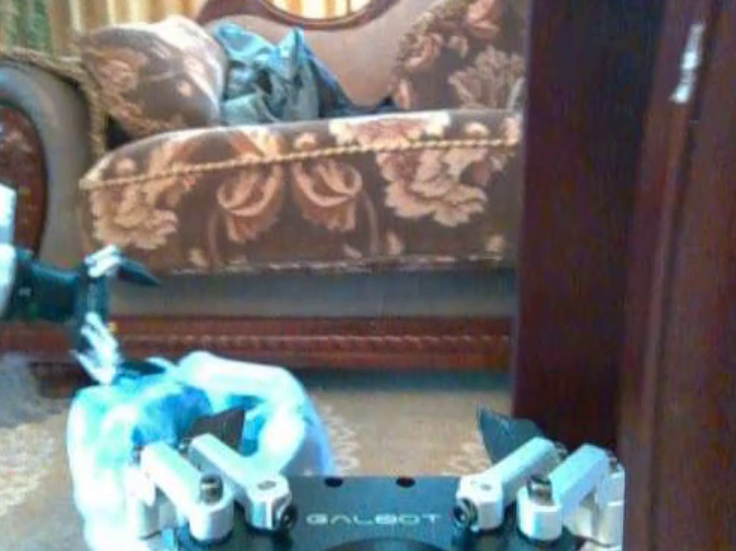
[request] From the camera, how far is the point at 318,145? A rough figure will do. Reply in plain English.
[reply] Approximately 945 mm.
[request] From the camera, how far is the point at 190,232? A rough figure will do. Reply in plain English.
[reply] The depth is 960 mm.
[request] Could you estimate how far the point at 574,289 is from the camera? A rough figure will do. Reply in plain English.
[reply] Roughly 654 mm from the viewpoint.
[request] Under 2000 mm from the camera, the point at 98,185? (yes/no)
[reply] Yes
[request] Depth-wise, which is further back, the point at 458,386 or the point at 134,164? Reply in plain English.
[reply] The point at 458,386, it's more distant.
[request] How much distance lies between the point at 98,185 and the point at 574,289, point to point? A rough figure will do. Reply in plain English.
[reply] Around 898 mm, point to point.
[request] What's the camera's distance to the point at 349,255? A rough figure will do. Reply in plain English.
[reply] Estimated at 937 mm.
